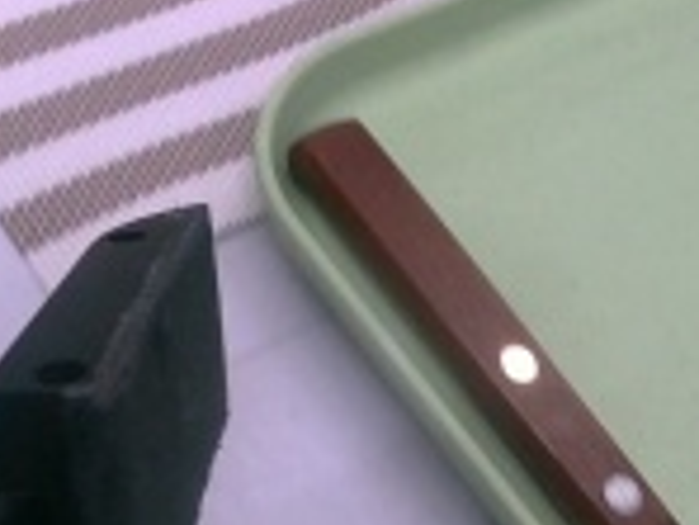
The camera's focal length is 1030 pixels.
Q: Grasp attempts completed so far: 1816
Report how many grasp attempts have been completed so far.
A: 1816 grasp attempts
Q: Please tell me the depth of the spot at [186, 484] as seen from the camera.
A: 9.8 cm.
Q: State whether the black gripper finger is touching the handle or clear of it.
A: clear of it
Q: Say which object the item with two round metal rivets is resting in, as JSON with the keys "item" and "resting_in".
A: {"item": "riveted wooden handle", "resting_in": "tray"}
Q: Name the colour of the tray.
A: light green
